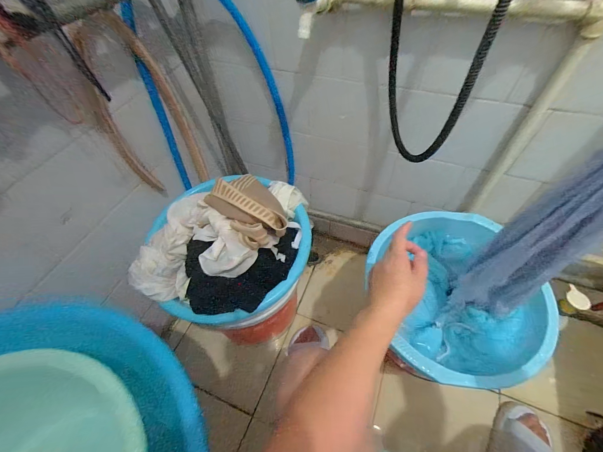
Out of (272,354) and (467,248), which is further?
(272,354)

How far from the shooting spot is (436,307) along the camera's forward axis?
0.56 meters

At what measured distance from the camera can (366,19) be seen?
475 millimetres

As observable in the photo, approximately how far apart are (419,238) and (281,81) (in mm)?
481

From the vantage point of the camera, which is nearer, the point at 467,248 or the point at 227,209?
the point at 227,209

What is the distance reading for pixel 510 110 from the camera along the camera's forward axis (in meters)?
0.49

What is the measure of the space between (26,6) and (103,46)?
19.0cm

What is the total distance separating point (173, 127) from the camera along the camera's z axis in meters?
0.65

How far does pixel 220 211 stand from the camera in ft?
1.64

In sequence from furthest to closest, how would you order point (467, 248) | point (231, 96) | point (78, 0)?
1. point (231, 96)
2. point (467, 248)
3. point (78, 0)

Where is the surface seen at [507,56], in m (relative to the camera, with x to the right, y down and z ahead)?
(0.327, -0.269, 0.436)

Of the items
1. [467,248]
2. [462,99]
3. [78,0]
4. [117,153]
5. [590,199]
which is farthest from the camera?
[467,248]

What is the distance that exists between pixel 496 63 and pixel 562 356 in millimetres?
977

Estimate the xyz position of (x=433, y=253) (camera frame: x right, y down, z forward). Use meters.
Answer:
(0.308, 0.064, 0.642)

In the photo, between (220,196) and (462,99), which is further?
(220,196)

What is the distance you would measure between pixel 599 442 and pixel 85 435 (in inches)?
43.63

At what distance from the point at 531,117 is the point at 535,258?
0.853 feet

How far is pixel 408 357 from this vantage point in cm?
46.5

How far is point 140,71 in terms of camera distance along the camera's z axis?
544mm

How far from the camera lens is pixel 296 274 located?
0.53 m

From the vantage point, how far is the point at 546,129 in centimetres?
52.6

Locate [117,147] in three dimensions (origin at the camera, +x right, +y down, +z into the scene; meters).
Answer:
(-0.366, -0.157, 0.547)

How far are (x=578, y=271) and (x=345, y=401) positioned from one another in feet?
2.51
